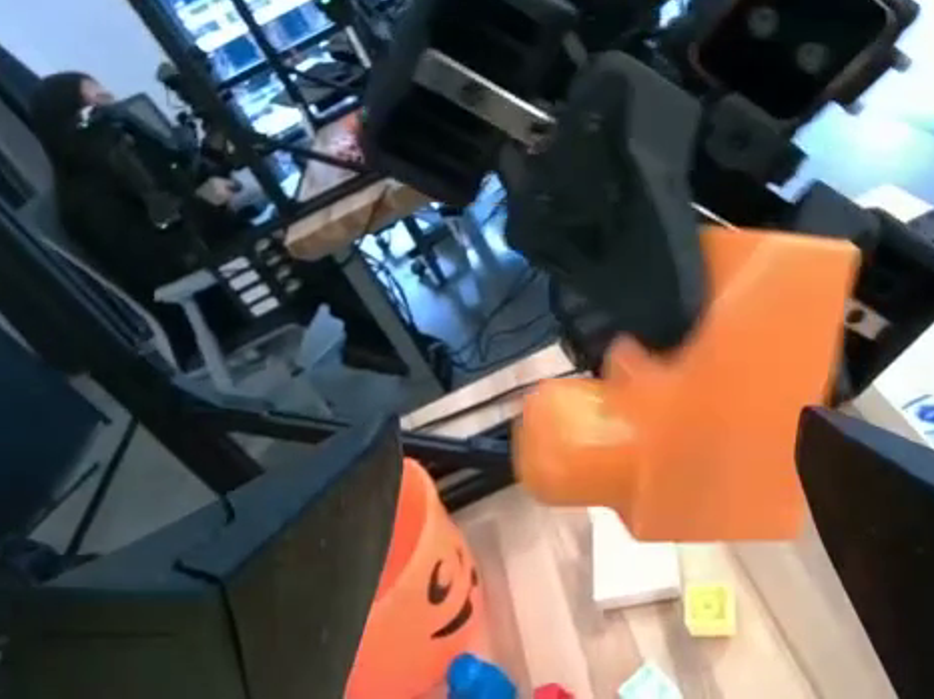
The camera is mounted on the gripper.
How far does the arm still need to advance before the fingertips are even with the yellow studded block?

27.9 cm

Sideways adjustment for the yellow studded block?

right by 10.3 cm

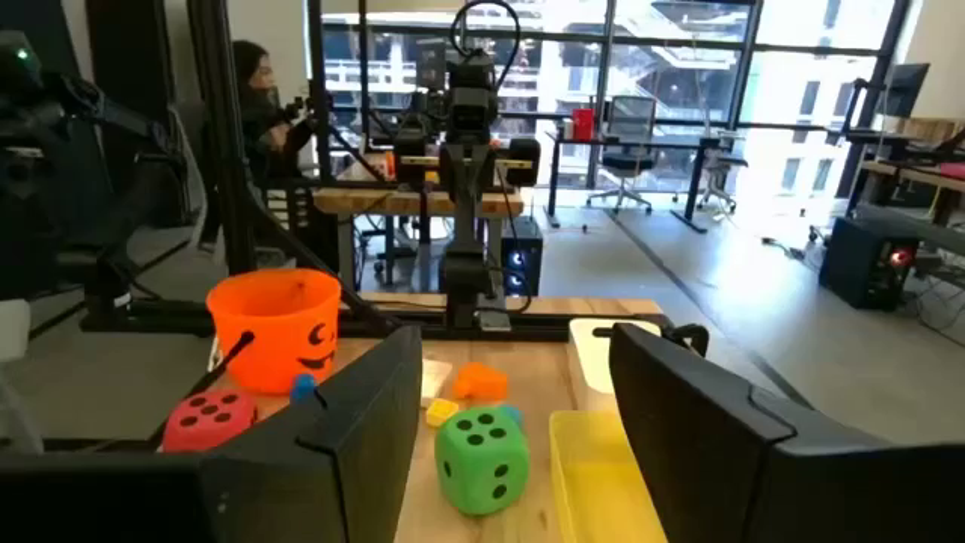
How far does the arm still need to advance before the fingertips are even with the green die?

31.4 cm

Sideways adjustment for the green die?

left by 1.0 cm

